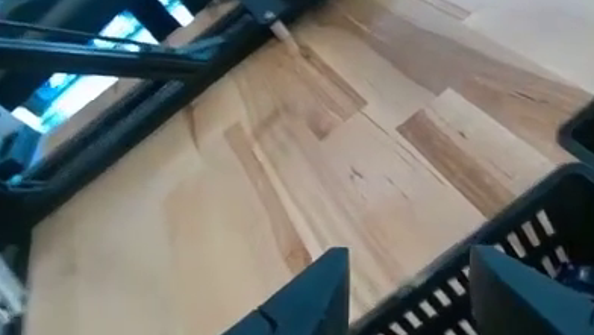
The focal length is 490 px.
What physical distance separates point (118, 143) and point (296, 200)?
9.82 inches

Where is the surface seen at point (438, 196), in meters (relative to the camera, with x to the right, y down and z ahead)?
(0.078, 0.016, 0.263)

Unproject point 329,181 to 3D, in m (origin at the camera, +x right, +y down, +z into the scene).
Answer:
(0.022, 0.009, 0.321)

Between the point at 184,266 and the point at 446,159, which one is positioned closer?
the point at 446,159

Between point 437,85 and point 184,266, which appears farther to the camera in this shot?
point 184,266

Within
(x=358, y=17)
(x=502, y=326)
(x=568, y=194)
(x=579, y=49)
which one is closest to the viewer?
(x=502, y=326)

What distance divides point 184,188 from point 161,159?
6.3cm

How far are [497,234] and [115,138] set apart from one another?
41.8 cm

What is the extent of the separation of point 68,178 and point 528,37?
16.93 inches

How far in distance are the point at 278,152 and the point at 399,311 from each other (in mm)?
210

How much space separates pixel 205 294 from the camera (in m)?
0.320

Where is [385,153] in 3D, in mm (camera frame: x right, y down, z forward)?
(56, -9, 306)

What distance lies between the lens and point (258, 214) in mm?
341

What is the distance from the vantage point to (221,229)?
0.353 m

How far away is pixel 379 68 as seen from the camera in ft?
1.201

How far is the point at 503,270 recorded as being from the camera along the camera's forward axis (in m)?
0.086

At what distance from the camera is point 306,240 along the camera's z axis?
299mm

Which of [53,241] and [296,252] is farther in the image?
[53,241]

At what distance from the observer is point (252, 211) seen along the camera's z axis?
0.346 metres

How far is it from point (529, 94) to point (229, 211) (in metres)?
0.215

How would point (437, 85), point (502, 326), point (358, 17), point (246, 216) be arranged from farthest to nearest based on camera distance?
point (358, 17)
point (246, 216)
point (437, 85)
point (502, 326)

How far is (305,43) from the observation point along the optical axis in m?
0.451

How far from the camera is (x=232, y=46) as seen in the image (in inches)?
19.38
